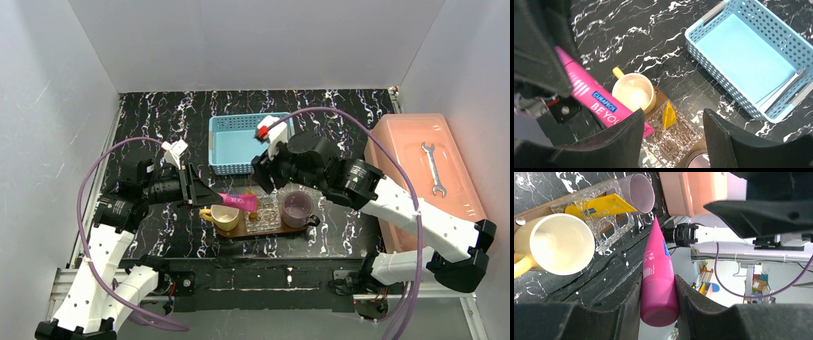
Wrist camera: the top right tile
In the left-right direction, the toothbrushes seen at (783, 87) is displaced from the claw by twenty-nine centimetres right.
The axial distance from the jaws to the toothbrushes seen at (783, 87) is twenty centimetres.
